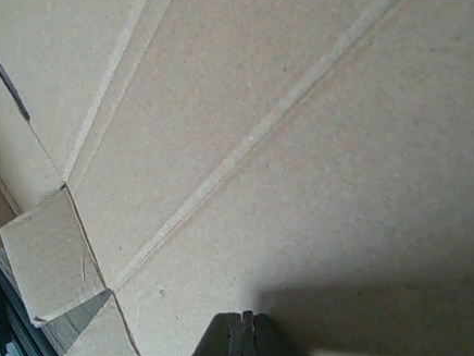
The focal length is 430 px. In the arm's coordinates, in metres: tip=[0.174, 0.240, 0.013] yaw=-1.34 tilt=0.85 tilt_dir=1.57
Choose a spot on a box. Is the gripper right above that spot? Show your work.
Box: pixel (314, 125)
Going straight down, the gripper lands at: (254, 331)
Gap right in the image ≈ 0.016 m
Gap up in the image ≈ 0.050 m
Image right, in the arm's axes = (cos(yaw), sin(yaw)) = (cos(-1.34), sin(-1.34)) = (0.229, -0.973)
Image up, in the arm's axes = (-sin(yaw), cos(yaw)) = (0.973, 0.229)
Move = gap right × image right + gap up × image up = 0.016 × (0.229, -0.973) + 0.050 × (0.973, 0.229) = (0.052, -0.004) m
Target = tip + move = (0.174, 0.240) + (0.052, -0.004) = (0.226, 0.236) m
Distance to move = √(0.052² + (-0.004)²) = 0.052 m
Lined up (within 0.02 m)? 0.052 ≥ 0.02, so no
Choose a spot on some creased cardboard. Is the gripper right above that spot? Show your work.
Creased cardboard: pixel (51, 258)
Going straight down, the gripper lands at: (254, 331)
Gap right in the image ≈ -0.103 m
Gap up in the image ≈ -0.014 m (measured parallel to the ground, though from here the point appears above the landing spot)
Image right, in the arm's axes = (cos(yaw), sin(yaw)) = (cos(-1.34), sin(-1.34)) = (0.229, -0.973)
Image up, in the arm's axes = (-sin(yaw), cos(yaw)) = (0.973, 0.229)
Move = gap right × image right + gap up × image up = -0.103 × (0.229, -0.973) + (-0.014) × (0.973, 0.229) = (-0.037, 0.097) m
Target = tip + move = (0.174, 0.240) + (-0.037, 0.097) = (0.137, 0.337) m
Distance to move = √((-0.037)² + 0.097²) = 0.104 m
Lined up (within 0.02 m)? 0.104 ≥ 0.02, so no
